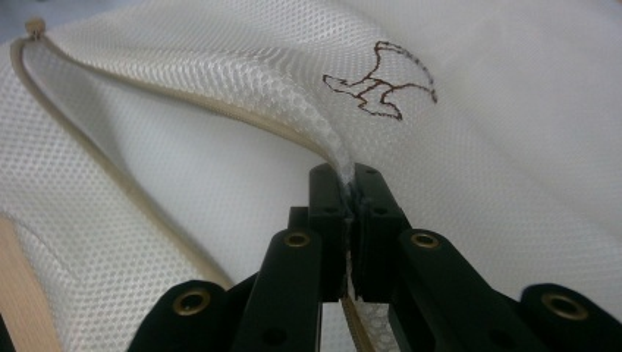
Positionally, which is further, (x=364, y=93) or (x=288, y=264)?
(x=364, y=93)

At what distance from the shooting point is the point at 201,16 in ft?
0.804

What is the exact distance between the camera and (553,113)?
23.2 cm

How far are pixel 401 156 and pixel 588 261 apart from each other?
127 mm

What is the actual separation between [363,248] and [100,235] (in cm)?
15.6

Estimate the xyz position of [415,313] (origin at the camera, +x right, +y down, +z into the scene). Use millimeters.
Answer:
(22, 29, 67)

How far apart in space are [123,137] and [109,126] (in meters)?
0.011

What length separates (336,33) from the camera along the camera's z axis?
23.8 cm

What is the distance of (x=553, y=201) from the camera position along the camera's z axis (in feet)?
0.674

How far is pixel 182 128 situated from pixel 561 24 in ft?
1.042

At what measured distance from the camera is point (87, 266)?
0.164m

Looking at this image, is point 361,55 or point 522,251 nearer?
point 522,251

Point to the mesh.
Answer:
(182, 169)

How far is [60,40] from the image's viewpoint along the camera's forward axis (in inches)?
8.08

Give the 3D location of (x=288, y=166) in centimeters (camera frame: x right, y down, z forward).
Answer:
(-1.3, -0.5, 19.0)

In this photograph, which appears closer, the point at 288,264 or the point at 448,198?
the point at 288,264

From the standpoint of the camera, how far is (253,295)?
5.9 cm

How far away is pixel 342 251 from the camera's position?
0.083 m
